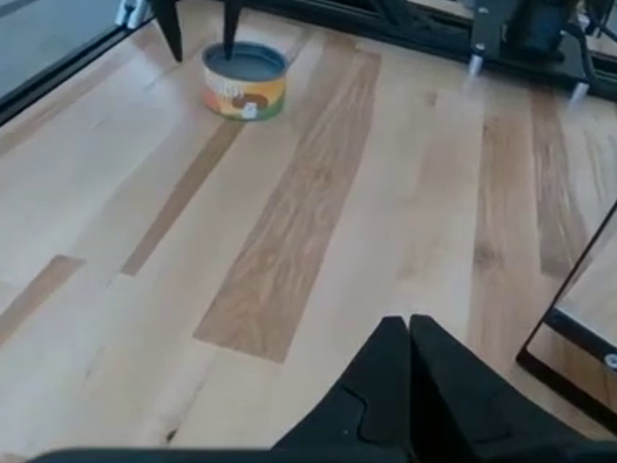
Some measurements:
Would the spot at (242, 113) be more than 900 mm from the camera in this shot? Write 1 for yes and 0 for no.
0

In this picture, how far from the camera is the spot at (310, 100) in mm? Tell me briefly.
About 454 mm.

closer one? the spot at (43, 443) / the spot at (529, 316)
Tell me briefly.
It looks like the spot at (43, 443) is nearer.

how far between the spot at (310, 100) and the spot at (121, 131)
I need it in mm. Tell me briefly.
roughly 154 mm

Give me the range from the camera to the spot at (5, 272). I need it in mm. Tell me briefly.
284 mm, roughly.

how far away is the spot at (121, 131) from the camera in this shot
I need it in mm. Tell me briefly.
Maybe 389 mm.

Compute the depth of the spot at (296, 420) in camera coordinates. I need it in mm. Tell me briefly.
I'd say 238 mm.

